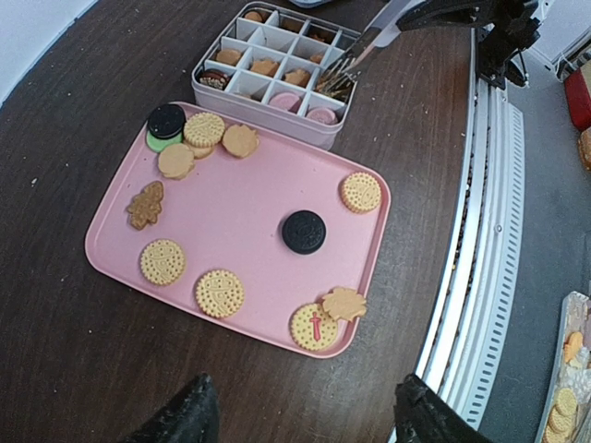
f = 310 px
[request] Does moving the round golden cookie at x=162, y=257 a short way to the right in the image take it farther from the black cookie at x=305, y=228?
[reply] no
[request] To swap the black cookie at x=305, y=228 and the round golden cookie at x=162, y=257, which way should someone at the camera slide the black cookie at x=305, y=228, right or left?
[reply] left
